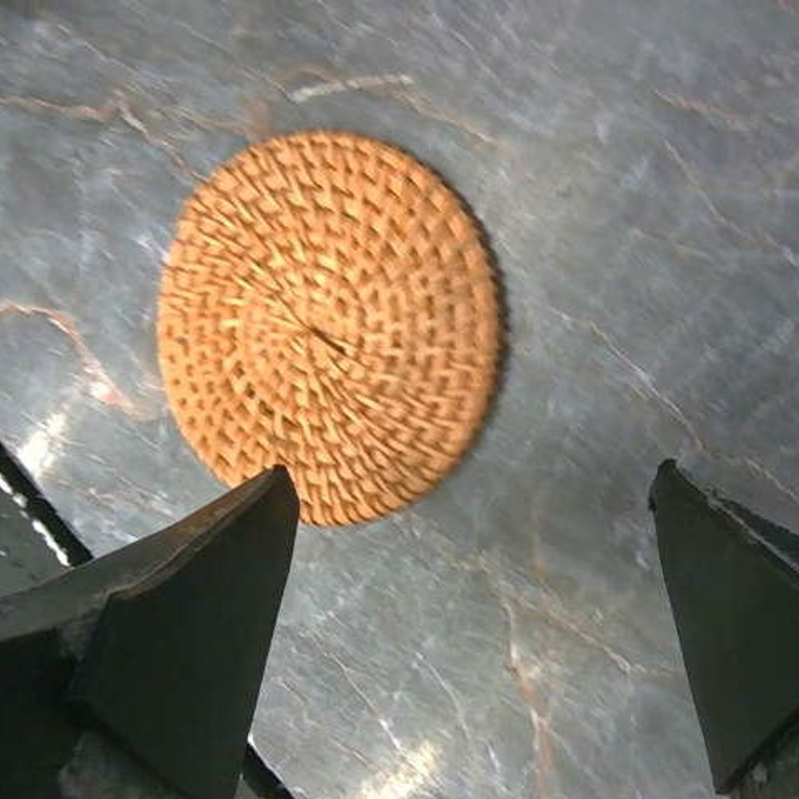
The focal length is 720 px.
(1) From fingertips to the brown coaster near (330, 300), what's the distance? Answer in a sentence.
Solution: The brown coaster lies roughly 6.4 cm from the fingertips.
